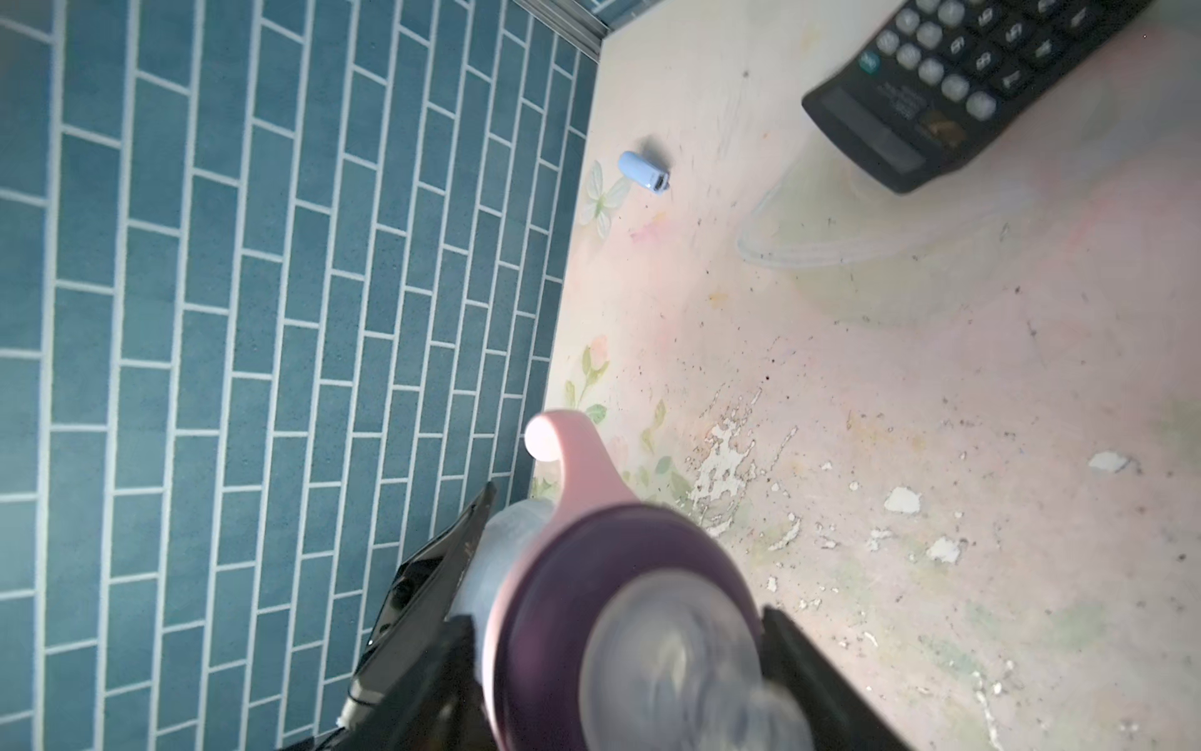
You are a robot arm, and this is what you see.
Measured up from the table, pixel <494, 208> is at ten centimetres.
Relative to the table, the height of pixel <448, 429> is twelve centimetres.
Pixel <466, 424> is nine centimetres above the table.
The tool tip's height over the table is twenty-nine centimetres.
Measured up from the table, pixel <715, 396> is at zero centimetres.
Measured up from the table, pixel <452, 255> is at fifteen centimetres.
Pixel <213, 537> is thirty-six centimetres above the table.
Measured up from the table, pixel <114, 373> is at forty-four centimetres.
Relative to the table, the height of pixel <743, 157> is zero centimetres.
